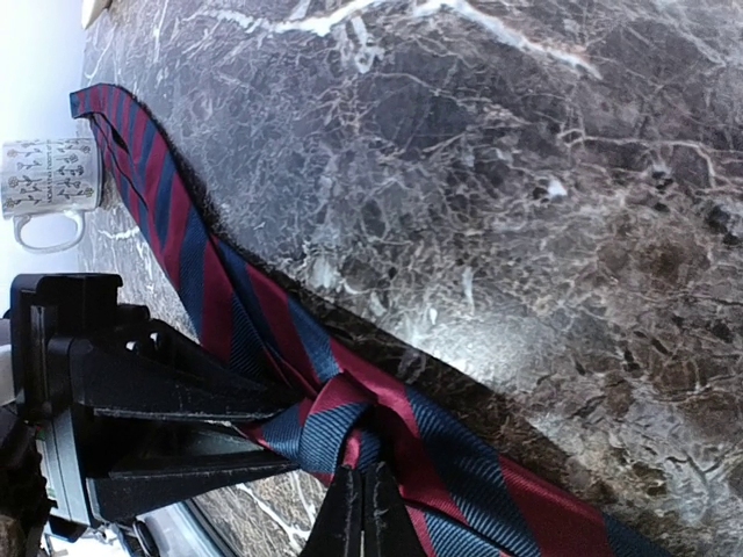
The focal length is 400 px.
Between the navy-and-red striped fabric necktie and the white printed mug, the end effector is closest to the navy-and-red striped fabric necktie.
